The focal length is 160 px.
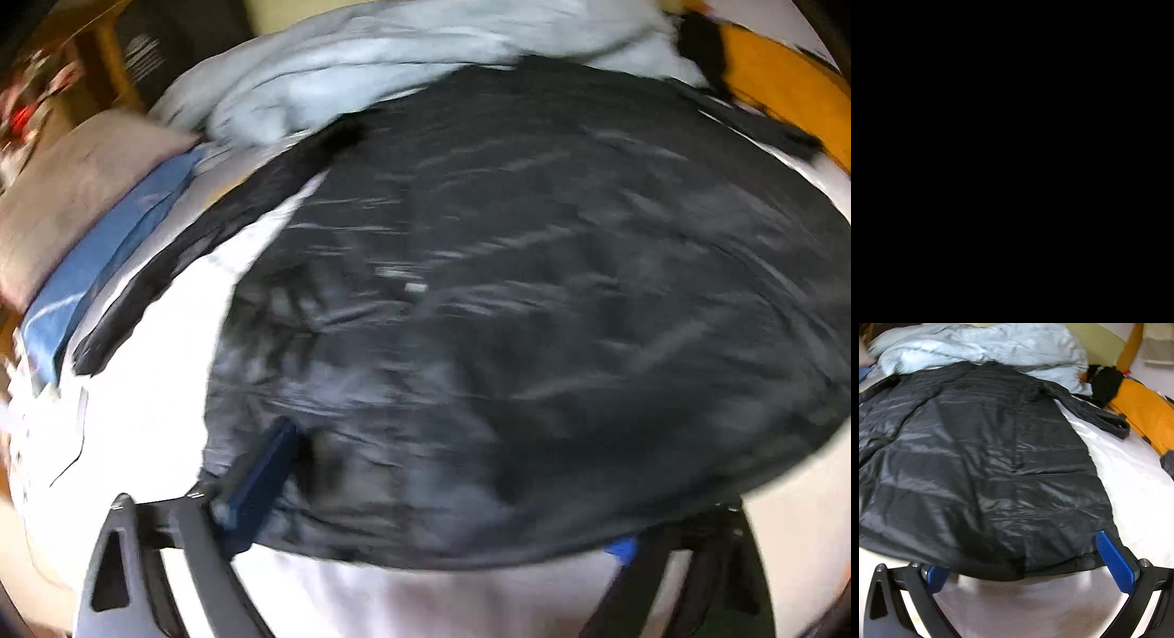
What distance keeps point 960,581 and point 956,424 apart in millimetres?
167

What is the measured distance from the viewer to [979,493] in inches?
4.92

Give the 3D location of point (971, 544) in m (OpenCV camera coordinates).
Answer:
(-0.031, 0.042, 0.095)

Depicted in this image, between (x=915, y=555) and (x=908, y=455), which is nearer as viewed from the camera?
(x=915, y=555)

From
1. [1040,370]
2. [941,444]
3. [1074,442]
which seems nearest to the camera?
[941,444]

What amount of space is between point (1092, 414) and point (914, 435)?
1.213ft

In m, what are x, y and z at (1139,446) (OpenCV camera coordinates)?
(0.367, -0.107, 0.352)

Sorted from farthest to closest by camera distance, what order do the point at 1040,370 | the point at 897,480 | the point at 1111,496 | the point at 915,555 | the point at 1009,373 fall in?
the point at 1040,370 > the point at 1009,373 > the point at 1111,496 > the point at 897,480 > the point at 915,555

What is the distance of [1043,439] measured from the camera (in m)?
0.204

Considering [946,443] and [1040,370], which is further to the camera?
[1040,370]

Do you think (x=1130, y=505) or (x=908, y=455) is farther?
(x=1130, y=505)

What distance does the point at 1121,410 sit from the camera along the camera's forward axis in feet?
1.919

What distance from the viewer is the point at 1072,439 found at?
0.217 m

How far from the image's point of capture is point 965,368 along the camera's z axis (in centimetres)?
42.7

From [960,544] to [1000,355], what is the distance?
652 millimetres

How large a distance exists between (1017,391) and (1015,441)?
8.51 inches

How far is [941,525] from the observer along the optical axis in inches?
3.77

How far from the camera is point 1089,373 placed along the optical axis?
0.678 meters

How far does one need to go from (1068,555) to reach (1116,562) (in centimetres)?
4.3

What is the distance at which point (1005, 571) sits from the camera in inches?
3.58

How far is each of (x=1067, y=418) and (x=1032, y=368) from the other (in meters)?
0.393

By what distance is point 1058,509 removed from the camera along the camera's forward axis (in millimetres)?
131

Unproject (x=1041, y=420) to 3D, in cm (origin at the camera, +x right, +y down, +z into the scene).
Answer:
(4.1, -10.3, 24.9)
